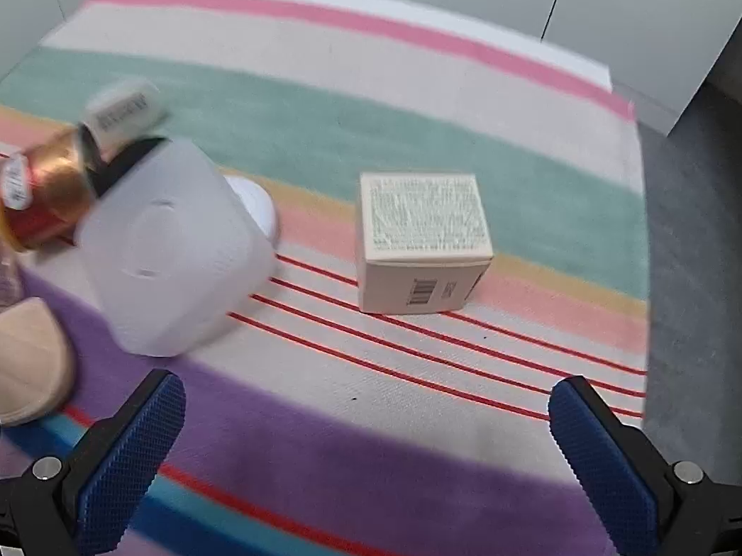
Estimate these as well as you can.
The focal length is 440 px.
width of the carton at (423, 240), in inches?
2.1
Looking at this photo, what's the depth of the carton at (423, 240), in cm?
16.8
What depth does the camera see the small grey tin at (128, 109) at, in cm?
23.8
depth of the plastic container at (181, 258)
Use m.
0.170
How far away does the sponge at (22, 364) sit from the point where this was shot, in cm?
15.9
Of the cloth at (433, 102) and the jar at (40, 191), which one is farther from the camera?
cloth
